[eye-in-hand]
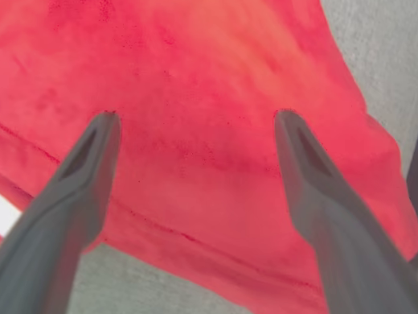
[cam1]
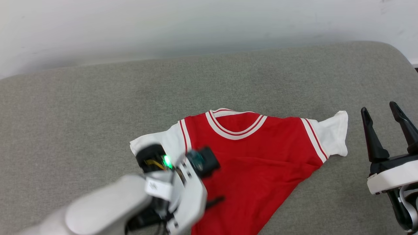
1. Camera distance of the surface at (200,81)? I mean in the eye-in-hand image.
17.4 centimetres
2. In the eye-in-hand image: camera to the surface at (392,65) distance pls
21.3 centimetres
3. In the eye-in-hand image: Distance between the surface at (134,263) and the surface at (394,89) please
16.2 centimetres
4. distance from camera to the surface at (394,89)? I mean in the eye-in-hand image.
21.2 centimetres
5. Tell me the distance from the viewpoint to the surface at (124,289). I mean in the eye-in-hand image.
18.9 centimetres
